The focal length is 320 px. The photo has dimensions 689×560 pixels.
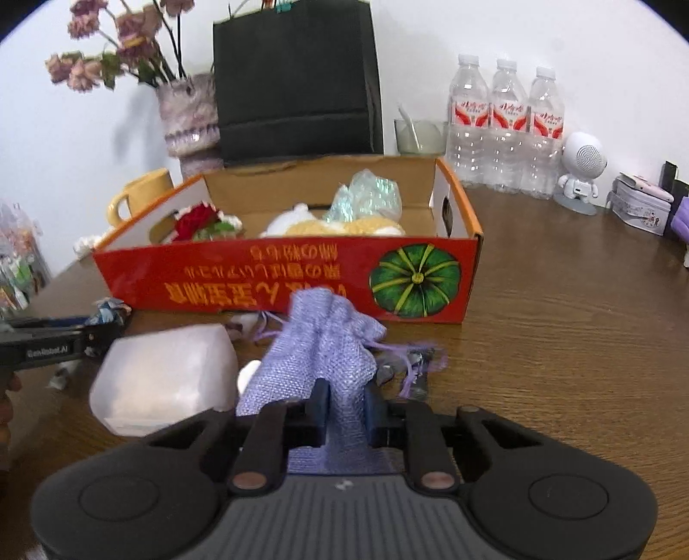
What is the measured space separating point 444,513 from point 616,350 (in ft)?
0.786

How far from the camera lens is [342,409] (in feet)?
0.382

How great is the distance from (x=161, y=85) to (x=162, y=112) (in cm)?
5.3

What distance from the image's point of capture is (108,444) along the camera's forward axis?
15.3 cm

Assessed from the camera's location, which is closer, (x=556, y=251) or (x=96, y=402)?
(x=96, y=402)

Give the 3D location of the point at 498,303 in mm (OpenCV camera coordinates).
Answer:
(123, -6, 238)

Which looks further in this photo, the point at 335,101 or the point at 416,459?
the point at 335,101

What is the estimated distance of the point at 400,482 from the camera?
5.5cm

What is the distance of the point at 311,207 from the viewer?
0.415 meters

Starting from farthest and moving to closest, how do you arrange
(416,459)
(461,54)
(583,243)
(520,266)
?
1. (461,54)
2. (583,243)
3. (520,266)
4. (416,459)

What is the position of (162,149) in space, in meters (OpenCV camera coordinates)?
(-0.439, -0.385, 0.603)

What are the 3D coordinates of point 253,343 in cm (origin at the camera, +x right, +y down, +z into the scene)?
(-6.5, 2.3, 22.2)

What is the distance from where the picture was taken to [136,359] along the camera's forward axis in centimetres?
16.0

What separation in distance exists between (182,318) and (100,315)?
8.3cm

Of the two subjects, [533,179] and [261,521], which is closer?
[261,521]

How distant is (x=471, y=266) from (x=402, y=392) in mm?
88

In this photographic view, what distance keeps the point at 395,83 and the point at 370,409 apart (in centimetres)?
52.7

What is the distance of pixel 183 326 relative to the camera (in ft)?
0.798

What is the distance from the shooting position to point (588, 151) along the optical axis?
1.107 feet

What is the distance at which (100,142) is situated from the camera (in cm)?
61.7

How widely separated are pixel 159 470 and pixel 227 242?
171 millimetres

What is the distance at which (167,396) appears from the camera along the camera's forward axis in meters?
0.143

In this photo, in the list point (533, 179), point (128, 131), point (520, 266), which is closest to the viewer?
point (520, 266)
